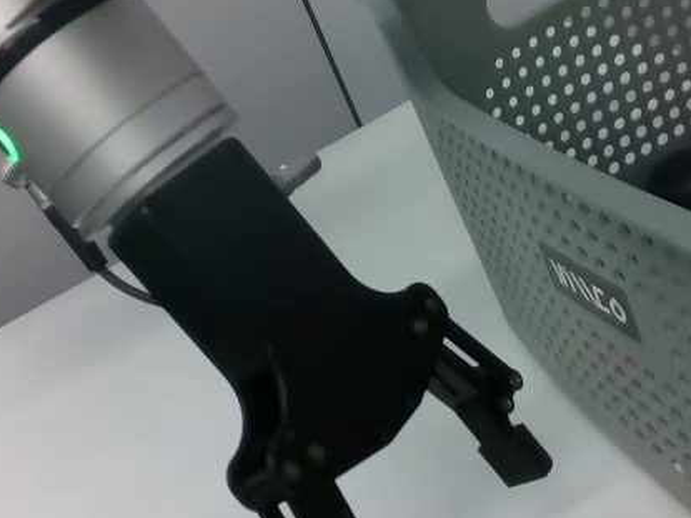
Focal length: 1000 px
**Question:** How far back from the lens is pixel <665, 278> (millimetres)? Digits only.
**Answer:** 275

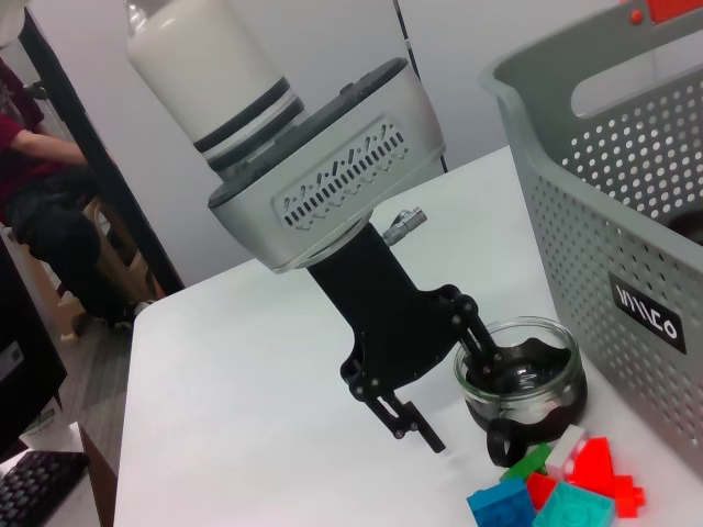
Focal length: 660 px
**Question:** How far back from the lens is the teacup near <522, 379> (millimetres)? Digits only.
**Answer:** 440

